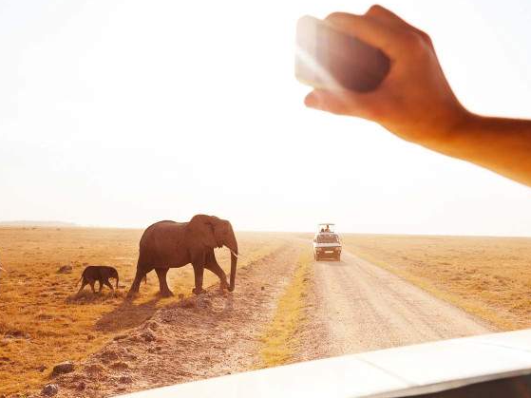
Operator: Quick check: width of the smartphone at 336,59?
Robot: Roughly 6.3 cm.
